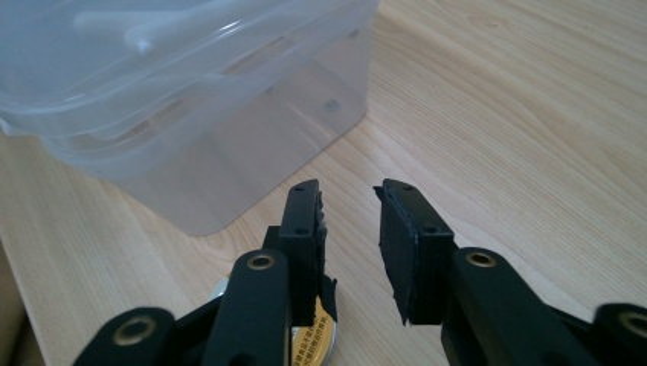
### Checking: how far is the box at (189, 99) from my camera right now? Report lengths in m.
0.139

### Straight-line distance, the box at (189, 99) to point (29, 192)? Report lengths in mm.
210

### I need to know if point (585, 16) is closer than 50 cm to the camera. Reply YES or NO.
YES

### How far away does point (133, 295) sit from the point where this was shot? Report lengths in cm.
20.7

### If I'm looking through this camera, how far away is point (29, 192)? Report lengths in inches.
10.0

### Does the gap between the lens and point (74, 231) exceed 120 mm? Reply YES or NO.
YES

